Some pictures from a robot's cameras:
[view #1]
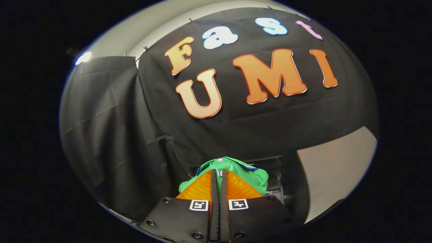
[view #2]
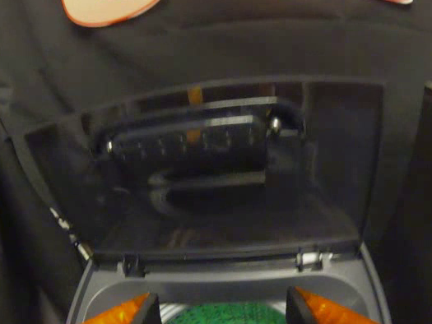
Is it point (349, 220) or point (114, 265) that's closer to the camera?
point (349, 220)
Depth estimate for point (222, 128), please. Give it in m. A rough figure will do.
0.22
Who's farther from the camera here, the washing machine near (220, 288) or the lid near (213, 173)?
washing machine
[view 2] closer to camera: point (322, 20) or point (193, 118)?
point (193, 118)
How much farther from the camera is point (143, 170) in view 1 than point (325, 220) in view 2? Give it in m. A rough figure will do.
0.39
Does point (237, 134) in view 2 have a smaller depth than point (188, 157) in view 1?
yes
